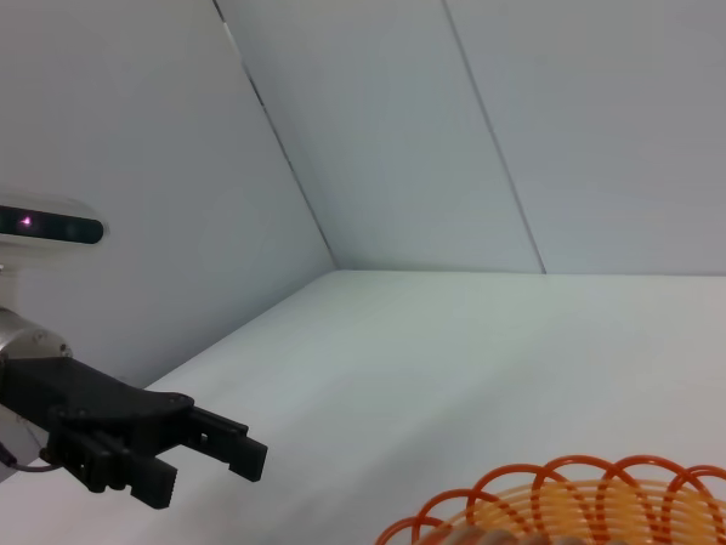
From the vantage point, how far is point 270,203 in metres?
1.019

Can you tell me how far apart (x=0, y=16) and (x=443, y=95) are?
20.56 inches

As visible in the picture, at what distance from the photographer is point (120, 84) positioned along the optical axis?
0.910 m

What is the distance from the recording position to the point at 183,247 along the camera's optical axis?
3.147 feet

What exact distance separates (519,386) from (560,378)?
0.029 meters

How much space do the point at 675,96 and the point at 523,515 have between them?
30.3 centimetres

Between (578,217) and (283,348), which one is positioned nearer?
(578,217)

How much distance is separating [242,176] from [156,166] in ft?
0.381

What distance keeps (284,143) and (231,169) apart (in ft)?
0.267

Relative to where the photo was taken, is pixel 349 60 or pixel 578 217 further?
pixel 349 60

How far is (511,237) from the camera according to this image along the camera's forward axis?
0.700m

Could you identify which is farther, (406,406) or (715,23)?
(406,406)

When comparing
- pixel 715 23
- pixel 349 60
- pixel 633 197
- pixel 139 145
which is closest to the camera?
pixel 715 23

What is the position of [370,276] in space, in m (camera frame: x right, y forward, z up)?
(0.010, 0.932, -0.005)

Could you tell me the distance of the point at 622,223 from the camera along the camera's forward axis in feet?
1.910

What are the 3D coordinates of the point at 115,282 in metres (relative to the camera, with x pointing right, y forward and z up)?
(-0.307, 0.918, -0.012)

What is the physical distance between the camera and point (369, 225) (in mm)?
919

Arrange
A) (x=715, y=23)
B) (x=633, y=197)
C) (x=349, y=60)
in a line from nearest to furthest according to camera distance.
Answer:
(x=715, y=23) → (x=633, y=197) → (x=349, y=60)

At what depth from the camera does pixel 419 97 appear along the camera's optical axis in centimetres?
71.2

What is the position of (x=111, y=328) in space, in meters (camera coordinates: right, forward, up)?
(-0.313, 0.919, -0.070)

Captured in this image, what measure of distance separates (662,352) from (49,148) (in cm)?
71.3

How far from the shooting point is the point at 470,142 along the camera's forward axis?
68.1cm

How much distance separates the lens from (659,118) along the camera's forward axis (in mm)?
510
